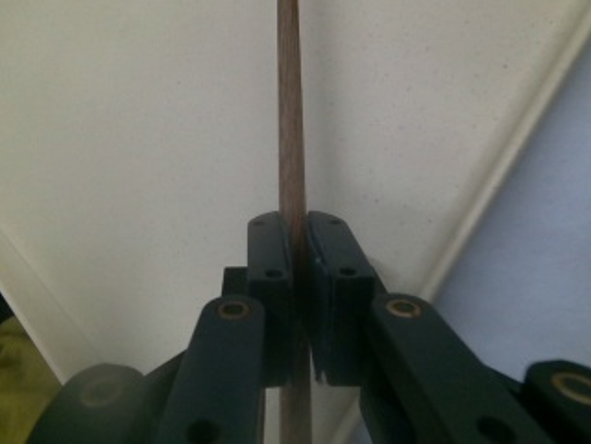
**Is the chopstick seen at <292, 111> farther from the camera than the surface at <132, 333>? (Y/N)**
N

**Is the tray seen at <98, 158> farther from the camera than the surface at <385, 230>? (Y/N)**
Y

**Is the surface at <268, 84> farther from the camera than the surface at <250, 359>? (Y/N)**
Y

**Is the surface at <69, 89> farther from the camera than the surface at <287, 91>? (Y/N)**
Y

